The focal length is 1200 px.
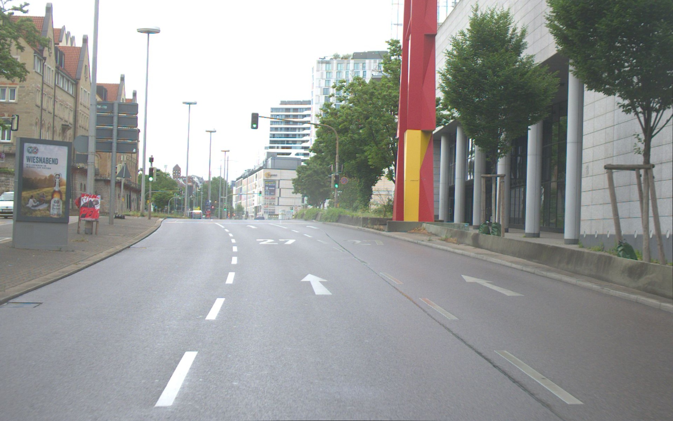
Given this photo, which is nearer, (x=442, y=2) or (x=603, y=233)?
(x=603, y=233)

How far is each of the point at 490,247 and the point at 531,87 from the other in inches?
221

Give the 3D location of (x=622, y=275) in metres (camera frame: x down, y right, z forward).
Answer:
(1.17, 4.89, 20.39)

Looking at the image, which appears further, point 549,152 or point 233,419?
point 549,152

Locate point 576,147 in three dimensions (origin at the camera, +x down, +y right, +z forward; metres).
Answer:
(-2.27, 9.50, 47.16)

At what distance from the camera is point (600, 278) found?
21.6 metres

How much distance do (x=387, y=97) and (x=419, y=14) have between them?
11.5 metres

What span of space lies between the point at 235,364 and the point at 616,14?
1242 cm

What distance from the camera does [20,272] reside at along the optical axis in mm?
20949

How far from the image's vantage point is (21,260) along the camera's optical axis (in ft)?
78.2

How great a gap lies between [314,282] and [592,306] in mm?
5687

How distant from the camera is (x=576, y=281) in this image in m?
21.6

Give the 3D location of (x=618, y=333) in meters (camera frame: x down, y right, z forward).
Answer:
(1.46, 3.28, 13.87)

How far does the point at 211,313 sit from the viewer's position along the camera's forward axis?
15.4 meters

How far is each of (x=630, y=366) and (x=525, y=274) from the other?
513 inches

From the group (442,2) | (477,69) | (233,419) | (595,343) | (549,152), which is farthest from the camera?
(549,152)

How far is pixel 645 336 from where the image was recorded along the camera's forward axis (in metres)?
13.5

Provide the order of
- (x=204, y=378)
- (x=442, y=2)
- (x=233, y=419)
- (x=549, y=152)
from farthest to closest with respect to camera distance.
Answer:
(x=549, y=152) > (x=442, y=2) > (x=204, y=378) > (x=233, y=419)

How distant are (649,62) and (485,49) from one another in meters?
16.8

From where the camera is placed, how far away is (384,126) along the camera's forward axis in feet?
257

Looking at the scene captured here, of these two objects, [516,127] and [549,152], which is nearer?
[516,127]

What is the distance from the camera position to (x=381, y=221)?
2204 inches

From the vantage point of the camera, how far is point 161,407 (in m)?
8.63
